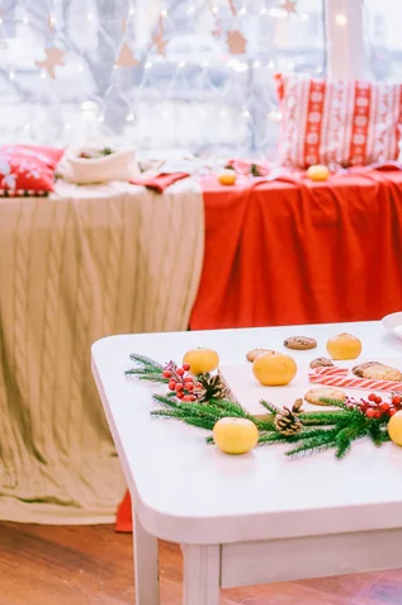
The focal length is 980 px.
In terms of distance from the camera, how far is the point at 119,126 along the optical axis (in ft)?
10.7

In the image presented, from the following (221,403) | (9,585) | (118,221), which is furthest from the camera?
(118,221)

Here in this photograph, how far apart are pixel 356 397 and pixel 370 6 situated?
2285 millimetres

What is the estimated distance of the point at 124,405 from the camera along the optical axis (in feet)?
4.64

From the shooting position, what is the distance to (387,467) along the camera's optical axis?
3.95ft

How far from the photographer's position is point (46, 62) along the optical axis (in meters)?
3.15

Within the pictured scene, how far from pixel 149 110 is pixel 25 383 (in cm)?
109

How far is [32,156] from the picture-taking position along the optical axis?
285 cm

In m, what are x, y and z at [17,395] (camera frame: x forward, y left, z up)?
(2.69, 0.51, -0.26)

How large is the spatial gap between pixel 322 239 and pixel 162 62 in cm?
86

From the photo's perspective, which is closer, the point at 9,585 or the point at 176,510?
the point at 176,510

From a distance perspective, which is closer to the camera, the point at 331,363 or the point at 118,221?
the point at 331,363

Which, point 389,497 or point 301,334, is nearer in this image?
point 389,497

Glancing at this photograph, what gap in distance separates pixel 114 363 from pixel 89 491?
103 centimetres

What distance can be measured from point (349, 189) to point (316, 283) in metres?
0.29

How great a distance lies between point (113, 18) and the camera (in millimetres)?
3167

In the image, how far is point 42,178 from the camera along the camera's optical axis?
2702 millimetres

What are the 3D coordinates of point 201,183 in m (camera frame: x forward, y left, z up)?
(2.89, 0.00, 0.35)

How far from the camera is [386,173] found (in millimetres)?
3050

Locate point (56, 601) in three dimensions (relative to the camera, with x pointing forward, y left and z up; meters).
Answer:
(2.06, 0.31, -0.63)

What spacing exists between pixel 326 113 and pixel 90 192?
2.93ft

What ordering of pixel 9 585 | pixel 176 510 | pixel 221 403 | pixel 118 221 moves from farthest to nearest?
pixel 118 221 > pixel 9 585 > pixel 221 403 > pixel 176 510

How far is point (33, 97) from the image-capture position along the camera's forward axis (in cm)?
318
